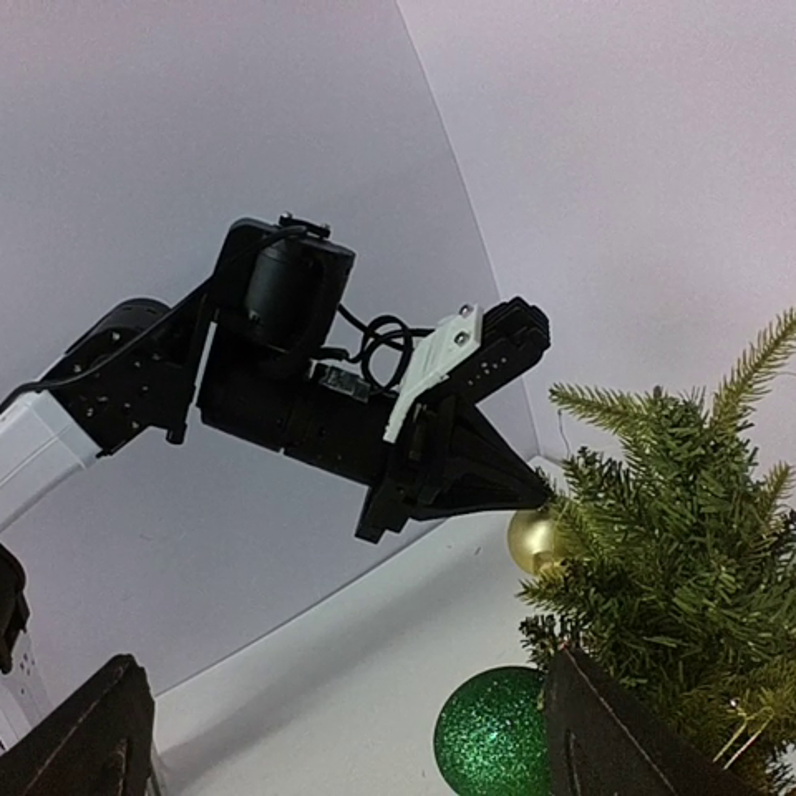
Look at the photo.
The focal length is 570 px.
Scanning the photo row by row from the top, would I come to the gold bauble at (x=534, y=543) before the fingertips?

Yes.

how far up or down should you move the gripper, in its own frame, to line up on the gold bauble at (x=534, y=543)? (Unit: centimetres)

Go 14.7 centimetres down.

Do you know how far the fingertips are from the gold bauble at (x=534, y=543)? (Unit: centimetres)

Close to 27.9 centimetres.

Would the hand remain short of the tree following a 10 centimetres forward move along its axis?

no

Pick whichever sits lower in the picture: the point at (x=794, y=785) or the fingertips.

The point at (x=794, y=785) is lower in the picture.

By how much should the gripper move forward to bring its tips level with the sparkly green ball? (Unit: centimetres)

Still 7.2 centimetres.

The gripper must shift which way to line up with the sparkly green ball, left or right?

Right!

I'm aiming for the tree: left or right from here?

Easy: right.

